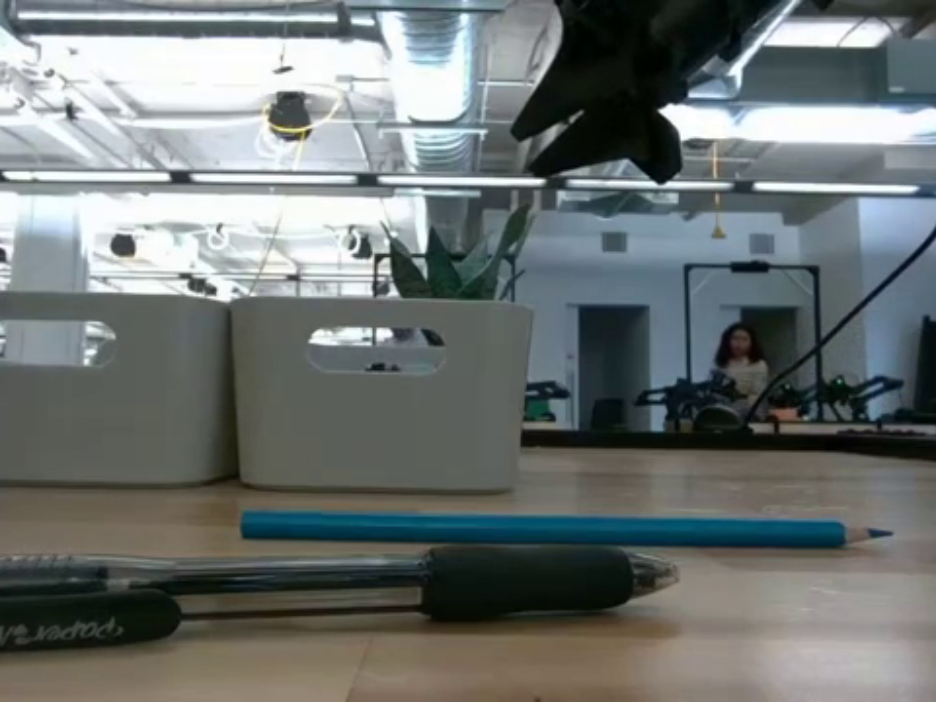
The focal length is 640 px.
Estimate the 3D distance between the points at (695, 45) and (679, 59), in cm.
1.3
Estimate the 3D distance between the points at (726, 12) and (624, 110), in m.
0.08
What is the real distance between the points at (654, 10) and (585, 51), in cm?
4.9
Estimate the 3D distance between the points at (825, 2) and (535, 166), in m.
0.20
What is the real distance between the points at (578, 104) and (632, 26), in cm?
4.8
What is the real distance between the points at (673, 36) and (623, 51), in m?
0.05
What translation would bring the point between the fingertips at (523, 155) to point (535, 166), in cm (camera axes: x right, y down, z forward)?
1.0, 0.2, 1.9
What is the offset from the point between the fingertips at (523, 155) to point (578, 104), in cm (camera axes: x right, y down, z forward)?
2.7, -1.8, -3.7
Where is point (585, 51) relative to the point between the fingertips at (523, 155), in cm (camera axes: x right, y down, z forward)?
3.2, -5.0, -3.5
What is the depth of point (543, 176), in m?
0.42
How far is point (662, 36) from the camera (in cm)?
36.9
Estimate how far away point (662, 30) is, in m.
0.37
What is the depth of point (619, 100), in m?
0.43
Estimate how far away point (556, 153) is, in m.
0.42
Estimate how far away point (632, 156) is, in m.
0.42
